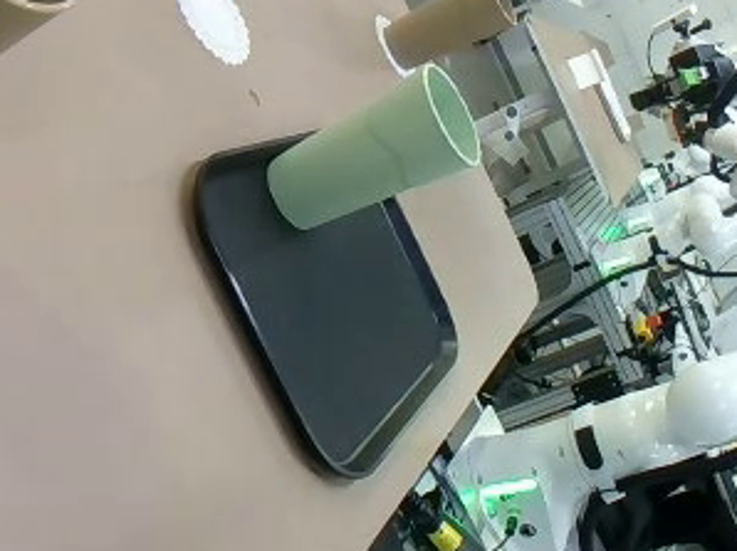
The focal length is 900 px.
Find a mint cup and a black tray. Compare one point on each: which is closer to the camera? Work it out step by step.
Mint cup: at (414, 137), depth ≈ 64.6 cm
Black tray: at (342, 310), depth ≈ 74.2 cm
Comparison: 64.6 < 74.2
Closer: mint cup
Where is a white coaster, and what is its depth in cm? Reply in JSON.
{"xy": [211, 13], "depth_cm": 72.6}
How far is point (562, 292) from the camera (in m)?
2.796
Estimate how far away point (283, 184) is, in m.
0.698
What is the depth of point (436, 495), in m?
1.011
